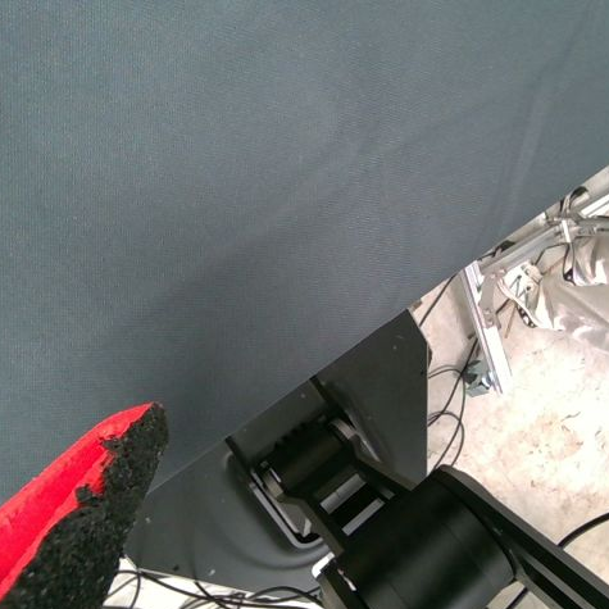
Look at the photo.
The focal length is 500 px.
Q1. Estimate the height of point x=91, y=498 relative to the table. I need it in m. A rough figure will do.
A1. Measured up from the table, point x=91, y=498 is at 0.12 m.

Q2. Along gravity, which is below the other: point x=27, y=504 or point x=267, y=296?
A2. The one that's lower is point x=267, y=296.

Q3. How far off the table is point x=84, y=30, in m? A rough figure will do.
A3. Relative to the table, the height of point x=84, y=30 is 0.00 m.

